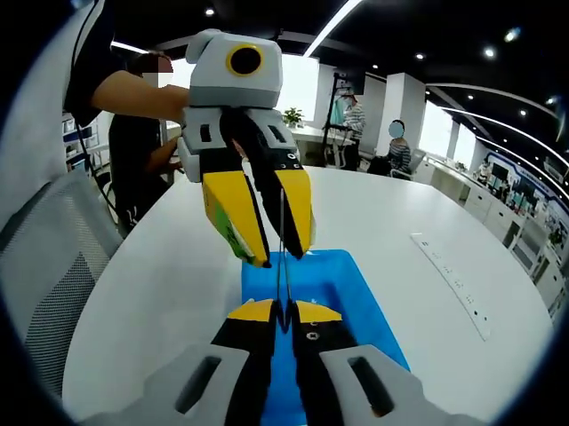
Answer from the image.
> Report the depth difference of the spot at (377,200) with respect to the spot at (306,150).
-217.4cm
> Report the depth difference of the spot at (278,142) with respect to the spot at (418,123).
-288.0cm
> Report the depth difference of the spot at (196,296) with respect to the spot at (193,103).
7.3cm
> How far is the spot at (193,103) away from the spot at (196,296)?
20.2cm
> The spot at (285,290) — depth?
21.2cm
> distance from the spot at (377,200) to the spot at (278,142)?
46.7cm
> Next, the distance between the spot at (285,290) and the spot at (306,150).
270.9cm
